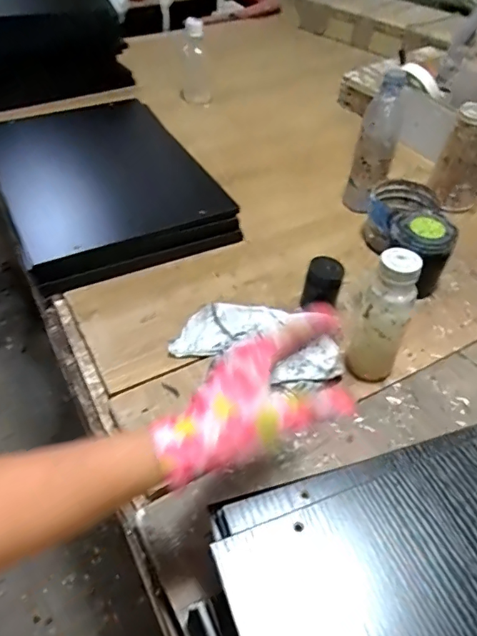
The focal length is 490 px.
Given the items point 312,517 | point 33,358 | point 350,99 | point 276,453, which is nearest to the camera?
point 312,517

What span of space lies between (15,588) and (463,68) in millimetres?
1432

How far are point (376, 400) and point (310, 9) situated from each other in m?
1.234

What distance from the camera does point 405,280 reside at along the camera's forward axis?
1.594ft

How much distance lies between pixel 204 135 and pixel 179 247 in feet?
1.278

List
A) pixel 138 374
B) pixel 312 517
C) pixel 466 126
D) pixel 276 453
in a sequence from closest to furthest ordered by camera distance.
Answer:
pixel 312 517, pixel 276 453, pixel 138 374, pixel 466 126

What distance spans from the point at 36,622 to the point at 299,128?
4.072 feet

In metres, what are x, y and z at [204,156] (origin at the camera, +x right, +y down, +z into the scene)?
(-0.064, -0.305, 0.920)

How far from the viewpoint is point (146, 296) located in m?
0.678

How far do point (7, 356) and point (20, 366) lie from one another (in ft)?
0.192

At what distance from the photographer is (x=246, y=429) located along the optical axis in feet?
1.034

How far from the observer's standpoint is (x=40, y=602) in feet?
3.697

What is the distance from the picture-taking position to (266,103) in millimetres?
1068

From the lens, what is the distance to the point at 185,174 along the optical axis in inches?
48.43

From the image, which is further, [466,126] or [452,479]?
[466,126]

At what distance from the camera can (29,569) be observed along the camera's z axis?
1.150 metres

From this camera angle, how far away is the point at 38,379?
1.571 meters

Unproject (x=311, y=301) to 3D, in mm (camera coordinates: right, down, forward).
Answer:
(92, -21, 609)

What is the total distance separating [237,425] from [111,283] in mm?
435

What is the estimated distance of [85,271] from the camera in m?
0.668

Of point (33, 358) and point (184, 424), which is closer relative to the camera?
point (184, 424)

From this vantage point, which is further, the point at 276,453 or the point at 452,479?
the point at 276,453

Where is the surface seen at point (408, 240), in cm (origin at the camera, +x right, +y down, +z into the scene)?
(22.1, -10.1, 63.1)
